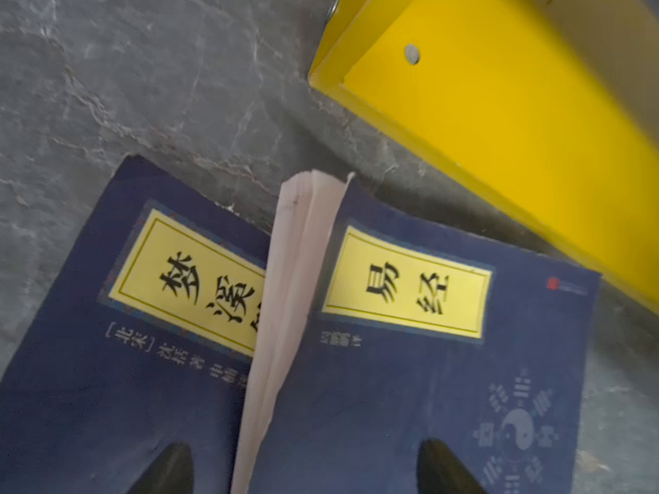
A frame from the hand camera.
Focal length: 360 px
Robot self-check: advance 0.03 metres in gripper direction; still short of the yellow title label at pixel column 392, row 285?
Yes.

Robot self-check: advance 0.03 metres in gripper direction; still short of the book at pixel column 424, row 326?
Yes.

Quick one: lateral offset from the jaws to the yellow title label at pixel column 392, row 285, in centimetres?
About 4.0 centimetres to the right.

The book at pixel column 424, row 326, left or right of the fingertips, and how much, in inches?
2.2 inches to the right.

